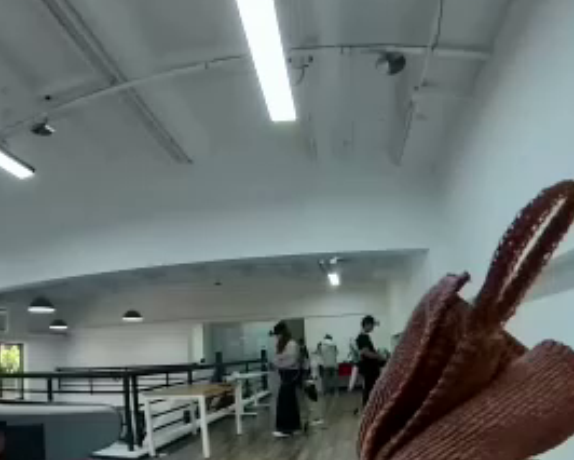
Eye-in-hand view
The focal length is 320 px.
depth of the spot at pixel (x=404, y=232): 3161 millimeters
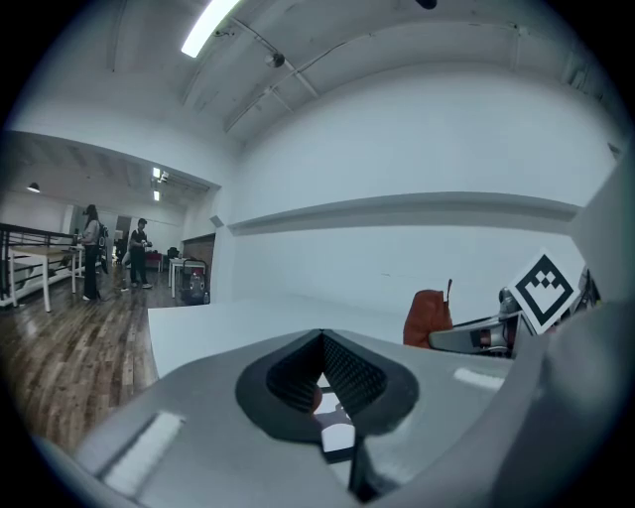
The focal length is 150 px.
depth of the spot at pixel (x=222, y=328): 452 millimeters
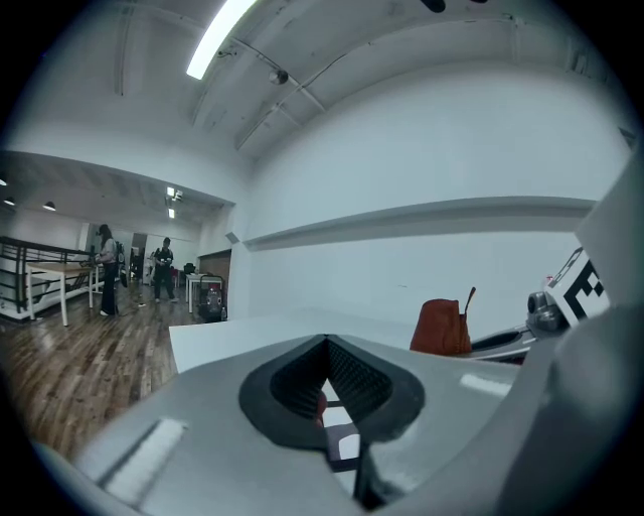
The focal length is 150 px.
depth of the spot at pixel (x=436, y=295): 781 millimeters
